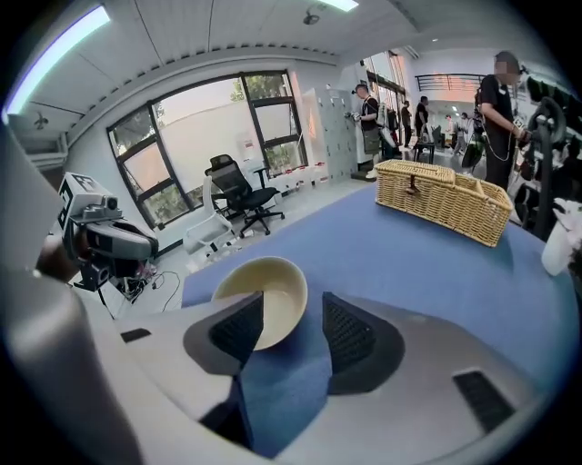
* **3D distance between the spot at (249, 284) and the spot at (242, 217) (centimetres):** 241
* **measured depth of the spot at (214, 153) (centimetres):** 213
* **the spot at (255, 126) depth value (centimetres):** 223
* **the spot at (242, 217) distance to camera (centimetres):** 242
